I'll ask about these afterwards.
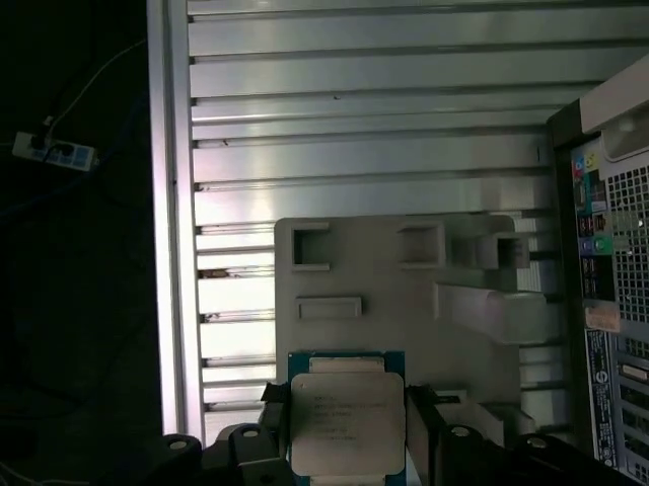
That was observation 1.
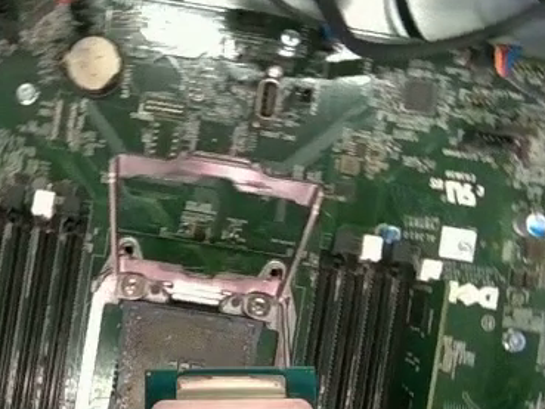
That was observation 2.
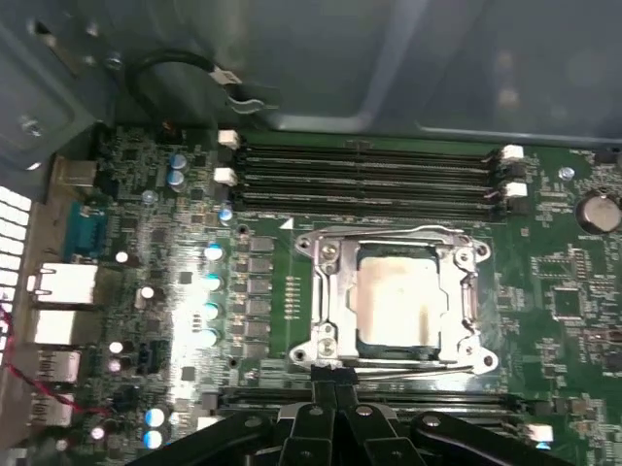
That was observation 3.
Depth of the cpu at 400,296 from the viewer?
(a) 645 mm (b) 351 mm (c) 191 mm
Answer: (c) 191 mm
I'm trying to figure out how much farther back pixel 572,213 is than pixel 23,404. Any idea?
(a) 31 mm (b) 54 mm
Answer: (b) 54 mm
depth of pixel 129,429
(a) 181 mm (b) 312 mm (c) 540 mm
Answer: (a) 181 mm
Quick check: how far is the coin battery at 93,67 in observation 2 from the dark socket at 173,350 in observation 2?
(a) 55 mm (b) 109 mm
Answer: (b) 109 mm
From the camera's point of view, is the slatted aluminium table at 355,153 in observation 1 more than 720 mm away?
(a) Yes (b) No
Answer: (b) No
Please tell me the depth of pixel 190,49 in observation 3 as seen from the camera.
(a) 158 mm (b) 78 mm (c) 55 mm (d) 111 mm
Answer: (a) 158 mm
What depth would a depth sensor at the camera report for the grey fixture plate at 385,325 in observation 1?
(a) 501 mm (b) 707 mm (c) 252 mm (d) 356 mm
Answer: (d) 356 mm
